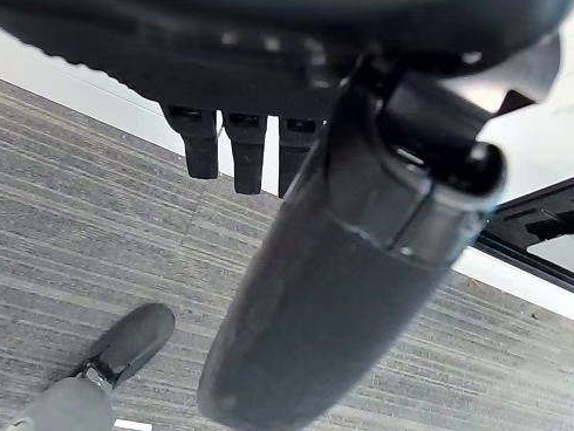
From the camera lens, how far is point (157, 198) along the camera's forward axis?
635mm

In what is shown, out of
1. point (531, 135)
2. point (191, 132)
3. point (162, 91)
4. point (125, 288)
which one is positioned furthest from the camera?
point (125, 288)

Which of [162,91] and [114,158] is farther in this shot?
[114,158]

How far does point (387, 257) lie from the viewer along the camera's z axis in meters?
0.05

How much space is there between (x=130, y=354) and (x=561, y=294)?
2.980 feet

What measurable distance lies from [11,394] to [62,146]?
364 mm

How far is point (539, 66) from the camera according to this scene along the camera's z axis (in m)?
0.05

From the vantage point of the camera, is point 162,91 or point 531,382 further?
point 531,382

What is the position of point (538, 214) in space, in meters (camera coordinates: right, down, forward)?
(0.384, -0.001, 0.520)

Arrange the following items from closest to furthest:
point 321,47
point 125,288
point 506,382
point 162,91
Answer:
point 321,47
point 162,91
point 125,288
point 506,382

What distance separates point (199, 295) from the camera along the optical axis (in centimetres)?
63.0

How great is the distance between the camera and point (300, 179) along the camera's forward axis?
63mm

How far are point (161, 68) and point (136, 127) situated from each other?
606 mm

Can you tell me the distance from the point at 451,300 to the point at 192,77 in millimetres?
865

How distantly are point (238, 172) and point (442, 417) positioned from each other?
2.641ft

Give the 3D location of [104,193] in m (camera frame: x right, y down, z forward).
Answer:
(-0.298, -0.036, 0.608)

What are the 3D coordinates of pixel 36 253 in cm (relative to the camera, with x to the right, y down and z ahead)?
(-37.0, 5.6, 56.0)

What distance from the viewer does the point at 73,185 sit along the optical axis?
23.39 inches

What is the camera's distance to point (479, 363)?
2.603ft

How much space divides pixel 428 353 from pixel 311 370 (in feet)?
2.62

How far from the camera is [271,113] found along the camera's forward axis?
7.6 cm

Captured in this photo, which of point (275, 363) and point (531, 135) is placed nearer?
point (275, 363)

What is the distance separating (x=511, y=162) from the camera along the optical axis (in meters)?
0.42
